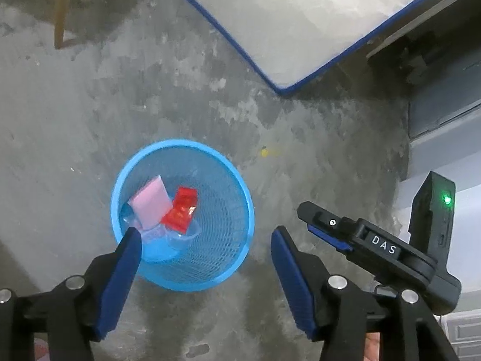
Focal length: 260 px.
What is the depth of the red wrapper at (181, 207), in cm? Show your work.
Real size ≈ 10.7 cm
Opposite edges: (171, 230), (191, 188)
Size in the image = √((191 − 171)² + (230 − 188)²) = 47 px
Depth = focal length × real size ÷ size in the image = 260 × 10.7 ÷ 47 = 59.2 cm
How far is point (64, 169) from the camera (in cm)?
54.2
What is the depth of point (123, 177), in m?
0.389
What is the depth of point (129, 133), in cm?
64.5
